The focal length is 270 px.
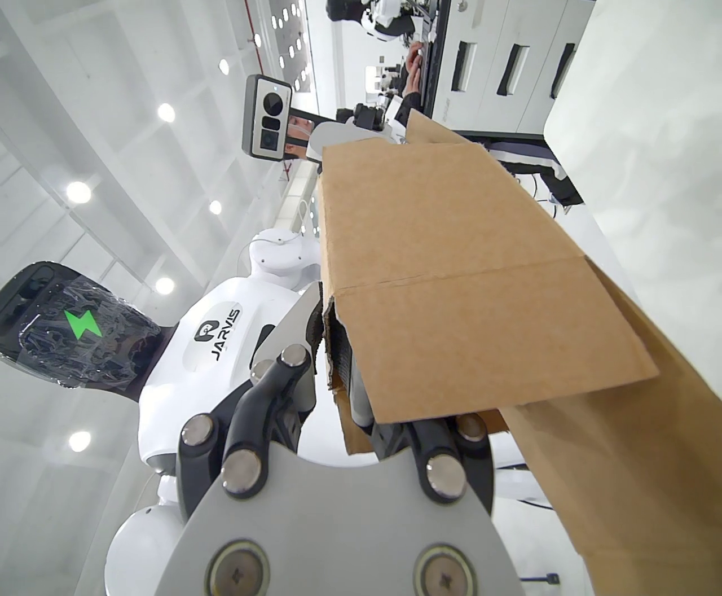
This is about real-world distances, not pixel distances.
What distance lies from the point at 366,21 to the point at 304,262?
200.0 cm

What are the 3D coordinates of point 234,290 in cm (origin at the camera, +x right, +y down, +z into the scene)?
(-16.6, -0.2, 40.5)

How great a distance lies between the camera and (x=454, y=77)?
712 mm

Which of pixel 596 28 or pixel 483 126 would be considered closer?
pixel 596 28

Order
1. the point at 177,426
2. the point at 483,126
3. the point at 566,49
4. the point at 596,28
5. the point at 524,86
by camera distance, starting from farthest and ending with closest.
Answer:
the point at 483,126
the point at 524,86
the point at 566,49
the point at 596,28
the point at 177,426

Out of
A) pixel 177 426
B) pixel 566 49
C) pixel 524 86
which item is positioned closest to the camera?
pixel 177 426

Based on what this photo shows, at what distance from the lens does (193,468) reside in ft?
0.202

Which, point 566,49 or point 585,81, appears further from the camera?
point 566,49

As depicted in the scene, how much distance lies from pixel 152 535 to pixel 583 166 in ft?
2.538

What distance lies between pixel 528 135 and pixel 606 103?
0.504m

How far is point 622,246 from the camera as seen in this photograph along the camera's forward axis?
33.2 centimetres

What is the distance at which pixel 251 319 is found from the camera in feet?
1.188

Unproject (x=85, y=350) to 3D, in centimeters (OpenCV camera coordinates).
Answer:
(-36.7, 8.1, 37.2)

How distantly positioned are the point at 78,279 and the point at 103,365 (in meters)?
0.138

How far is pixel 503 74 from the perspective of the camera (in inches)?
26.39

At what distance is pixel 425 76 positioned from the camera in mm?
764

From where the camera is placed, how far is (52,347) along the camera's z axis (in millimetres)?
353

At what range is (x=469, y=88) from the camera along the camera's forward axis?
0.726m

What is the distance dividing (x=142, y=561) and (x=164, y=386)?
18.5cm

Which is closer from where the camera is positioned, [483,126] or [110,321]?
[110,321]

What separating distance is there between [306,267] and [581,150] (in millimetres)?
520

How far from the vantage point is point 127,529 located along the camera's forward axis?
28.9 centimetres

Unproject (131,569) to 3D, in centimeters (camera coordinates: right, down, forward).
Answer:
(-22.8, 29.6, 26.4)
